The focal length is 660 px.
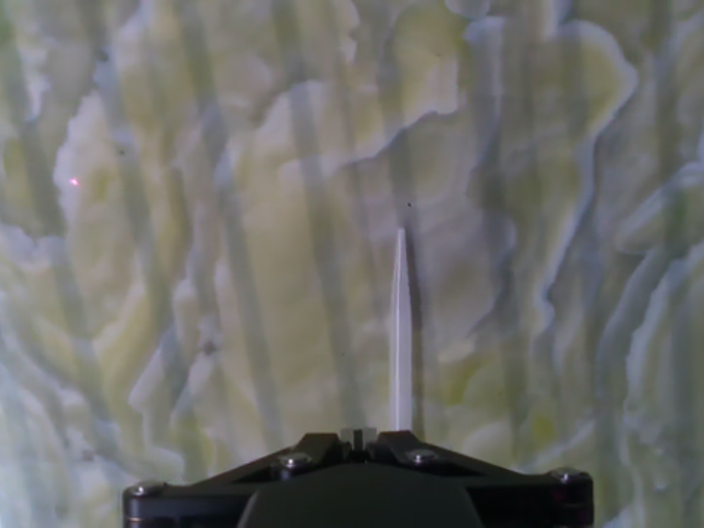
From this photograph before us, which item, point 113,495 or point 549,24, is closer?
point 549,24

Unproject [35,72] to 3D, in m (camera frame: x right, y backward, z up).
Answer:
(-0.135, -0.289, 0.082)

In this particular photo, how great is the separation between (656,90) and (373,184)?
13.1 cm

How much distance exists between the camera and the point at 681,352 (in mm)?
314

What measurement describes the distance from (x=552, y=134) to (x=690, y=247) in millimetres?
84

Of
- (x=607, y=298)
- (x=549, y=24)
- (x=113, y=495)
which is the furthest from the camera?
(x=113, y=495)

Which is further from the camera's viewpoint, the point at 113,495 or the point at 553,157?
the point at 113,495

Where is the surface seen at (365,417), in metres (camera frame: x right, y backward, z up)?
(0.007, -0.322, -0.074)

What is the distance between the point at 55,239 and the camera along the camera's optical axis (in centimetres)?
30.5

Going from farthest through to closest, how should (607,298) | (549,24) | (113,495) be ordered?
(113,495)
(607,298)
(549,24)

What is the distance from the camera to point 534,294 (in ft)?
1.01

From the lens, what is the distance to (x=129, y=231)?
30.3cm

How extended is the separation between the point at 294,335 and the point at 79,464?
4.87 inches

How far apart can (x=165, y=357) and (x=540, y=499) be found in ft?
0.76

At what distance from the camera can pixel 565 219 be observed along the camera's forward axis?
0.30 m

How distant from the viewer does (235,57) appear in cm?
28.7

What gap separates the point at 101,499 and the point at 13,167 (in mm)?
164

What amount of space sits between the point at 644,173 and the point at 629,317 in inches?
2.66

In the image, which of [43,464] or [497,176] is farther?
[43,464]

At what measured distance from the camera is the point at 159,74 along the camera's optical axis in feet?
0.95

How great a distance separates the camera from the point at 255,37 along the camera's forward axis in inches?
11.21

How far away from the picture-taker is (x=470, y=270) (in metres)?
0.31

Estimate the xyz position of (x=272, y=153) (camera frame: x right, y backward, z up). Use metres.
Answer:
(-0.035, -0.295, 0.049)
